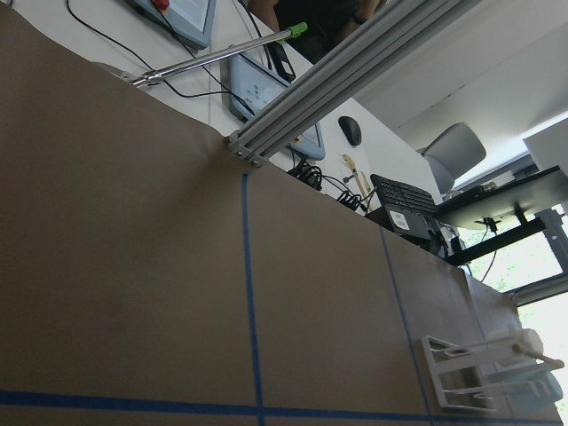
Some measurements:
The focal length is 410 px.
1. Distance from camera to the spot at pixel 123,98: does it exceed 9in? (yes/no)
yes
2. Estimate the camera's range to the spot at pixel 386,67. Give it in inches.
around 20.3in
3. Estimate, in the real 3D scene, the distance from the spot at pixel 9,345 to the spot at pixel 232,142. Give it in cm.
around 39.3cm
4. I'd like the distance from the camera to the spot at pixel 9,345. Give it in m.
around 0.333m
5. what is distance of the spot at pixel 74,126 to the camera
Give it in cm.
around 46.5cm
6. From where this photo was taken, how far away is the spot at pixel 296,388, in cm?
around 57.6cm
